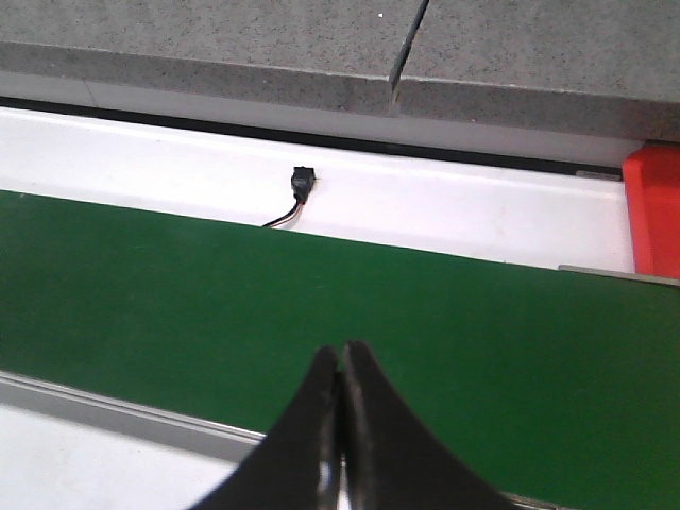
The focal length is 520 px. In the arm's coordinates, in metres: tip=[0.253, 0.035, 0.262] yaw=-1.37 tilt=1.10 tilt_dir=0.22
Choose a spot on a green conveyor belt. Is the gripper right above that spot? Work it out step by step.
Green conveyor belt: pixel (542, 372)
Spot straight below the gripper: below the image
Offset right in the image ≈ 0.106 m
Offset up in the image ≈ 0.095 m
Image right, in the arm's axes = (cos(yaw), sin(yaw)) = (cos(-1.37), sin(-1.37)) = (0.199, -0.980)
Image up, in the arm's axes = (-sin(yaw), cos(yaw)) = (0.980, 0.199)
Move = offset right × image right + offset up × image up = 0.106 × (0.199, -0.980) + 0.095 × (0.980, 0.199) = (0.114, -0.085) m
New position = tip + move = (0.253, 0.035) + (0.114, -0.085) = (0.367, -0.050) m
Length of the move = √(0.114² + (-0.085)²) = 0.142 m
Lined up (within 0.02 m)? 0.142 ≥ 0.02, so no
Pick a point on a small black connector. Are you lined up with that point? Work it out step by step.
Small black connector: pixel (303, 177)
Spot straight below the gripper: below the image
Offset right in the image ≈ -0.047 m
Offset up in the image ≈ 0.332 m
Image right, in the arm's axes = (cos(yaw), sin(yaw)) = (cos(-1.37), sin(-1.37)) = (0.199, -0.980)
Image up, in the arm's axes = (-sin(yaw), cos(yaw)) = (0.980, 0.199)
Move = offset right × image right + offset up × image up = -0.047 × (0.199, -0.980) + 0.332 × (0.980, 0.199) = (0.316, 0.112) m
New position = tip + move = (0.253, 0.035) + (0.316, 0.112) = (0.569, 0.147) m
Length of the move = √(0.316² + 0.112²) = 0.335 m
Lined up (within 0.02 m)? 0.335 ≥ 0.02, so no
